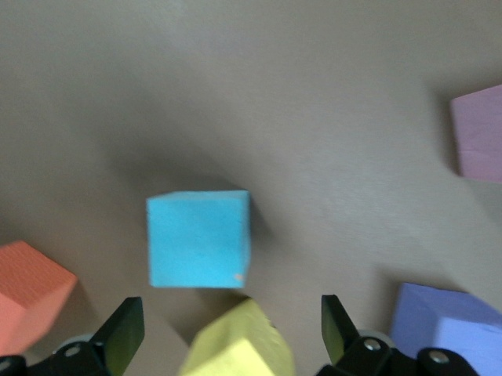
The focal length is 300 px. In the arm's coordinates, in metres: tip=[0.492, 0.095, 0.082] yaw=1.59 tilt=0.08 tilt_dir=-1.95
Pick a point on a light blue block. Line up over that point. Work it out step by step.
Light blue block: pixel (199, 236)
Spot straight below the gripper: (237, 281)
Offset right in the picture ≈ -0.023 m
Offset up in the picture ≈ 0.028 m
Picture right, in the arm's axes = (cos(yaw), sin(yaw)) = (cos(1.59), sin(1.59)) = (-0.019, 1.000)
Picture up, in the arm's axes = (-sin(yaw), cos(yaw)) = (-1.000, -0.019)
Move = offset right * picture right + offset up * picture up = -0.023 * (-0.019, 1.000) + 0.028 * (-1.000, -0.019) = (-0.028, -0.024) m
Goal = tip + move = (0.492, 0.095) + (-0.028, -0.024) = (0.464, 0.071) m
Distance to move = sqrt((-0.028)^2 + (-0.024)^2) = 0.037 m
Already lined up (within 0.02 m)? 0.037 >= 0.02, so no
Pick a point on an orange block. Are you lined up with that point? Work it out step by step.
Orange block: pixel (37, 286)
Spot straight below the gripper: (237, 281)
Offset right in the picture ≈ -0.156 m
Offset up in the picture ≈ -0.018 m
Picture right, in the arm's axes = (cos(yaw), sin(yaw)) = (cos(1.59), sin(1.59)) = (-0.019, 1.000)
Picture up, in the arm's axes = (-sin(yaw), cos(yaw)) = (-1.000, -0.019)
Move = offset right * picture right + offset up * picture up = -0.156 * (-0.019, 1.000) + (-0.018) * (-1.000, -0.019) = (0.021, -0.156) m
Goal = tip + move = (0.492, 0.095) + (0.021, -0.156) = (0.513, -0.061) m
Distance to move = sqrt(0.021^2 + (-0.156)^2) = 0.157 m
Lined up (within 0.02 m)? 0.157 >= 0.02, so no
